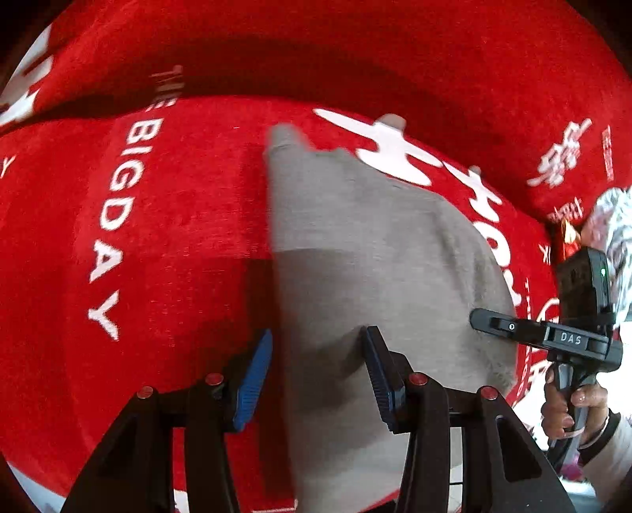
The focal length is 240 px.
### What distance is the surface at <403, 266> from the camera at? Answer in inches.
6.6 in

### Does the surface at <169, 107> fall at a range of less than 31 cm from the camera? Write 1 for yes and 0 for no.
1

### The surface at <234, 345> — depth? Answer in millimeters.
156 mm

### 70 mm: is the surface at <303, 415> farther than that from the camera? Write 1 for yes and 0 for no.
1

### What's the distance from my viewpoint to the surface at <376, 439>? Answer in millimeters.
128 mm

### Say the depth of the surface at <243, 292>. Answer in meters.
0.166 m

